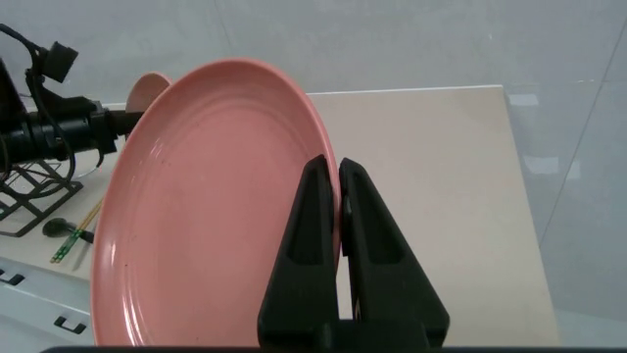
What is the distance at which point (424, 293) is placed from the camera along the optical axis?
0.07m

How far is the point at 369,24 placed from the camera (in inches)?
25.71

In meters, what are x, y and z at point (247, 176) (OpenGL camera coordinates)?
(-0.030, 0.001, -0.158)

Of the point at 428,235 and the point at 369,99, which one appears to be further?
the point at 369,99

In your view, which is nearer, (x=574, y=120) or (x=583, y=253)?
(x=574, y=120)

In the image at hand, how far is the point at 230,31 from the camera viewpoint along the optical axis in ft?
2.54

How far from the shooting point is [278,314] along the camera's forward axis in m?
0.07

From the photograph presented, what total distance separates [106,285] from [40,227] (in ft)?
1.95

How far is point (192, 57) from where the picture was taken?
86.6 cm

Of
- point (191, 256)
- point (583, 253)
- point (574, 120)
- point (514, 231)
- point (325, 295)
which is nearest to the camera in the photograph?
point (325, 295)

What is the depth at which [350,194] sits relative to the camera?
0.10 m

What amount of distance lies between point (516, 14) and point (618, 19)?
14.9 centimetres

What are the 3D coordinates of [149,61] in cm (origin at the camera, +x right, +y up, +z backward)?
(-46.4, 34.4, -92.9)

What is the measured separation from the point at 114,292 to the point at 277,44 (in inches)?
27.26

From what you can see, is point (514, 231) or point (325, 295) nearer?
point (325, 295)

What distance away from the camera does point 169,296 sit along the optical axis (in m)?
0.17

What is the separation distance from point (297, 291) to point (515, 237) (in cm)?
39.7

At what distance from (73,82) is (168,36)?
521 mm

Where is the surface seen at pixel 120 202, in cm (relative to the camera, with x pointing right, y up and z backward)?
(-10.9, -1.3, -18.5)

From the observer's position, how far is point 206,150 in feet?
0.56

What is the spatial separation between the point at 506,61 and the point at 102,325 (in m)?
0.73

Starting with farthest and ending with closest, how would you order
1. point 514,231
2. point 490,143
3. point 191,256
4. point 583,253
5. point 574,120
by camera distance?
1. point 583,253
2. point 574,120
3. point 490,143
4. point 514,231
5. point 191,256

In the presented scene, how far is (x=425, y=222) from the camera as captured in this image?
0.42 m
